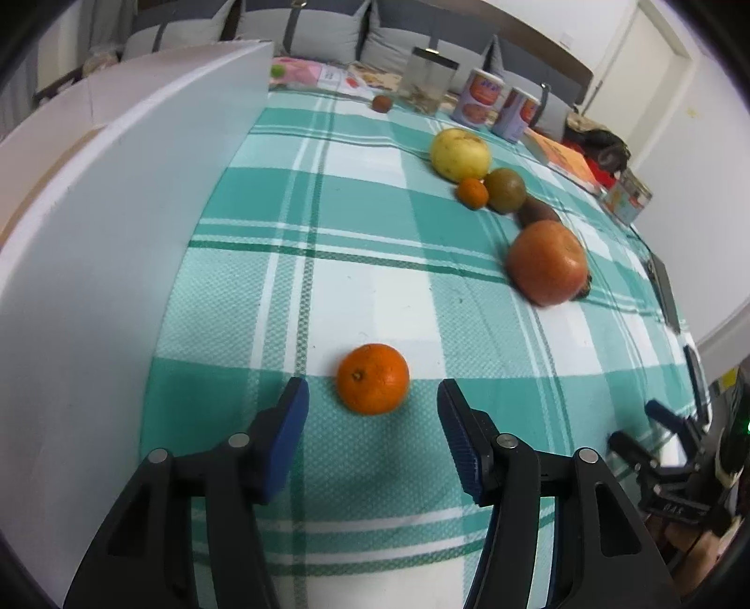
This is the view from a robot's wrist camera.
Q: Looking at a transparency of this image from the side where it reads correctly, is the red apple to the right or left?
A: right
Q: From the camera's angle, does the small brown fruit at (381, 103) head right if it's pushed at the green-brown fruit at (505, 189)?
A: yes
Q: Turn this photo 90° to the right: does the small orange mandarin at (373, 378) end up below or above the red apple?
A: above
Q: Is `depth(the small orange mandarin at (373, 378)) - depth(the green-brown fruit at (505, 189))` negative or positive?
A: negative
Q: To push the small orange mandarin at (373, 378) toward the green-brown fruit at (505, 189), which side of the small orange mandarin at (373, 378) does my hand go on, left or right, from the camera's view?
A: left
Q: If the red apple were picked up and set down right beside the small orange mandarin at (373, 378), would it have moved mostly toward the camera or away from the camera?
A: toward the camera
